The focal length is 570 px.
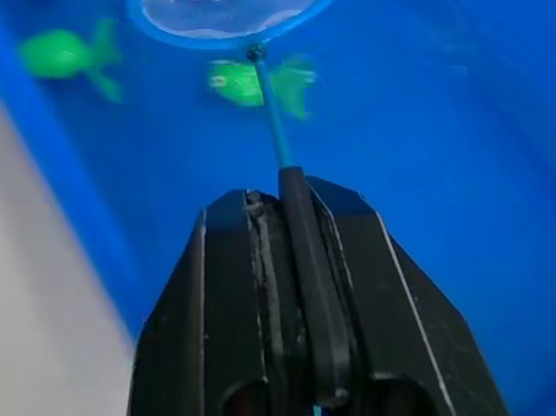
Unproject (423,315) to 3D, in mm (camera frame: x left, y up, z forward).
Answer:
(-16, -12, 64)

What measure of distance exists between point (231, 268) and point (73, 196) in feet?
0.252

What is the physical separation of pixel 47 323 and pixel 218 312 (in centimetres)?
14.1

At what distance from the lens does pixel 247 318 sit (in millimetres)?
62

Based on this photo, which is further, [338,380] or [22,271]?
[22,271]

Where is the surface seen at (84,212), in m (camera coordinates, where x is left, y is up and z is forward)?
(0.045, -0.001, 0.129)

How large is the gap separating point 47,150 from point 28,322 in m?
0.075

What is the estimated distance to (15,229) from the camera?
18.8cm

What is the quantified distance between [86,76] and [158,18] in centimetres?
3.6

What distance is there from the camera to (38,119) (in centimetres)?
13.8

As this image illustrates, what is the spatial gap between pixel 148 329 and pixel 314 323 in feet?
0.060

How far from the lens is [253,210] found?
78 mm

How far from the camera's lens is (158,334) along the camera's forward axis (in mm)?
62

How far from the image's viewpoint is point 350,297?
6.5cm

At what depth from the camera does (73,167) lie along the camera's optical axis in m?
0.134

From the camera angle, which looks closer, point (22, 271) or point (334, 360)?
point (334, 360)

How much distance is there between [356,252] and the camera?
0.226 ft

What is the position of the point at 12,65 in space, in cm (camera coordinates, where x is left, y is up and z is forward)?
(7.1, 3.8, 14.4)

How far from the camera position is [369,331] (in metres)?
0.061
